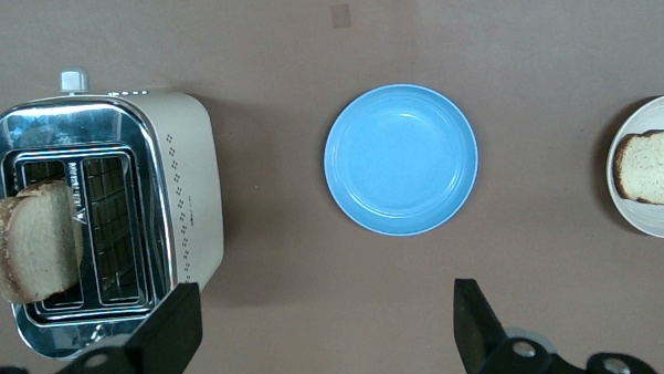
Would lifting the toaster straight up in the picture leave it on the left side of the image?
yes
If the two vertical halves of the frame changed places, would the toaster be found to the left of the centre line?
no
